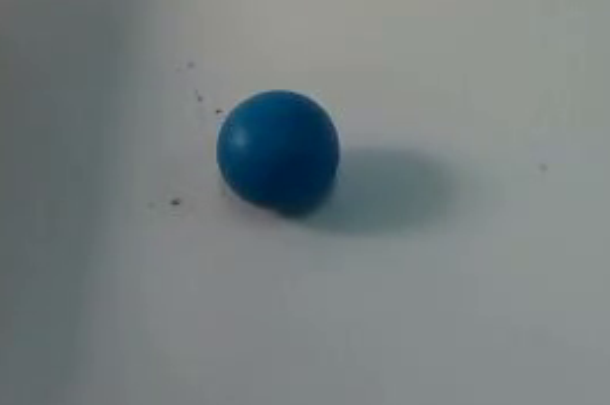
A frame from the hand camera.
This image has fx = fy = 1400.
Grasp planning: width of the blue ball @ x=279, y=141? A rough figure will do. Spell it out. Four centimetres.
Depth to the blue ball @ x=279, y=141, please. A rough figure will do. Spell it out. Forty-six centimetres.
